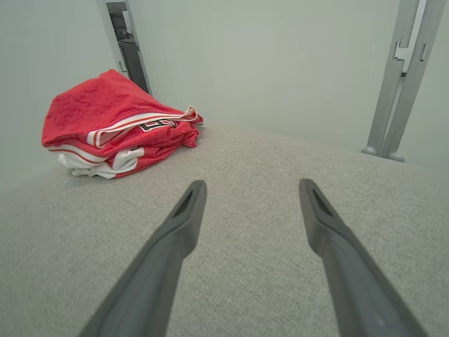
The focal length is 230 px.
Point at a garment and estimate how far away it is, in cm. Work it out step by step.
Location: (113, 131)
Opposite edges: (98, 77), (139, 170)
Apparent size = sqrt((139 - 98)^2 + (170 - 77)^2) = 102 px
True size ≈ 15.5 cm
Depth = focal length * true size / apparent size = 230 * 15.5 / 102 = 35.0 cm
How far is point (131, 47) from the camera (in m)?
0.980
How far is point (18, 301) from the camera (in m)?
0.207
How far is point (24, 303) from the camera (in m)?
0.205
